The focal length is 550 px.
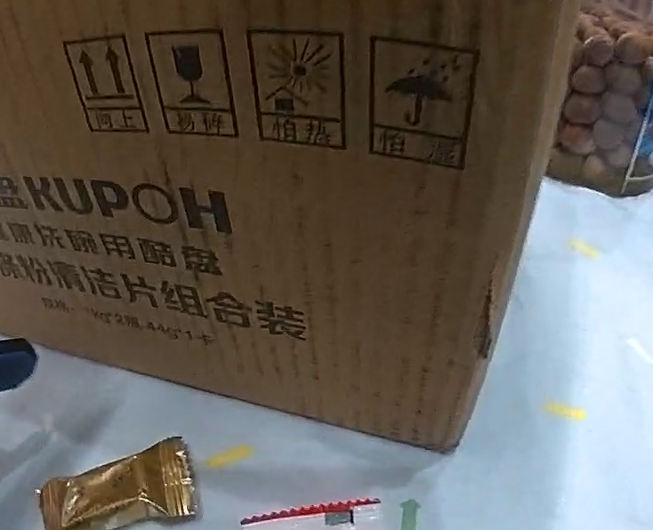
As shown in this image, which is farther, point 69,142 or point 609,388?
point 609,388

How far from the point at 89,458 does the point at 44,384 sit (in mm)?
44

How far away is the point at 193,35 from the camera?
0.094 meters

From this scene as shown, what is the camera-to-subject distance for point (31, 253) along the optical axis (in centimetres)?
16.2

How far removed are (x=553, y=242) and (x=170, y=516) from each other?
205 millimetres

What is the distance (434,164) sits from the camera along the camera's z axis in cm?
9.8

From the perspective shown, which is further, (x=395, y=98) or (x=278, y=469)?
(x=278, y=469)

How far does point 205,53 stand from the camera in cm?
9.7

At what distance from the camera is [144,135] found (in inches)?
4.50

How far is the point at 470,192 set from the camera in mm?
99

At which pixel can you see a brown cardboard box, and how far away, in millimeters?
(234,176), 115 millimeters

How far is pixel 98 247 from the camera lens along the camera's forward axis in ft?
0.484

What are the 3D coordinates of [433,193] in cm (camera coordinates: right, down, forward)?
(2.0, -1.4, 10.2)

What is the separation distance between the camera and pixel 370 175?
0.104m

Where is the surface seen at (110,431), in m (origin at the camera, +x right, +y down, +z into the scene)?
(-0.078, 0.056, 0.180)

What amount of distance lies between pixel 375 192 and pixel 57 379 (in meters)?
0.160

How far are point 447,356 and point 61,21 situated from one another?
11.9 centimetres

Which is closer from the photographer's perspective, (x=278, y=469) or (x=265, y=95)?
(x=265, y=95)
